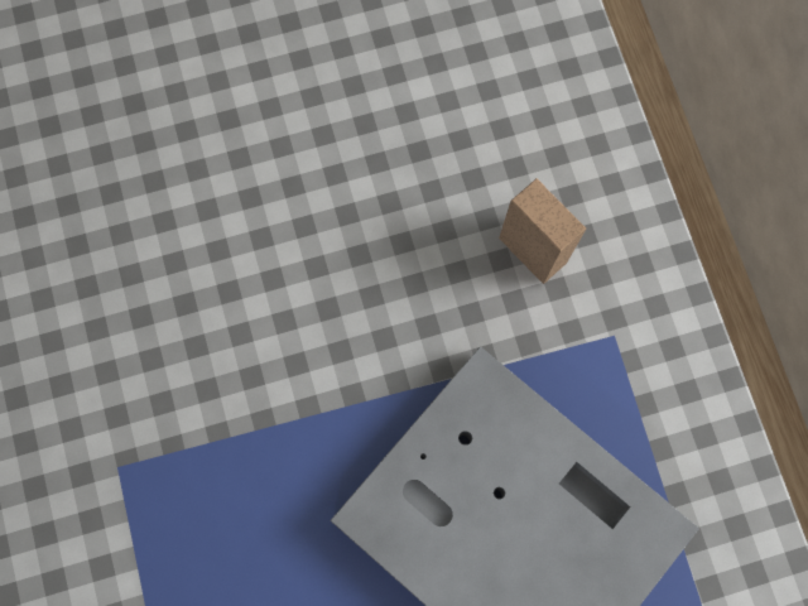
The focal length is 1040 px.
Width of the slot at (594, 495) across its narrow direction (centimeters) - 1.9 centimetres
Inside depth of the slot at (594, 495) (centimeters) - 1.7 centimetres
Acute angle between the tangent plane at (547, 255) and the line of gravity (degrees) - 0 deg
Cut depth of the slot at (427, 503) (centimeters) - 0.6 centimetres
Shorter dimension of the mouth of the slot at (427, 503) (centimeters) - 1.5 centimetres
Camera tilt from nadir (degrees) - 14 deg
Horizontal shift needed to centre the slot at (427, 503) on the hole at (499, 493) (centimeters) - 4.7 centimetres
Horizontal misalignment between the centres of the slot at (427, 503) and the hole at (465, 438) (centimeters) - 4.8 centimetres
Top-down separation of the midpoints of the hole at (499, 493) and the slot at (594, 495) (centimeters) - 6.1 centimetres
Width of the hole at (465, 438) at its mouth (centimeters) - 0.9 centimetres
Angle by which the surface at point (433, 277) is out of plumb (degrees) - 90 deg
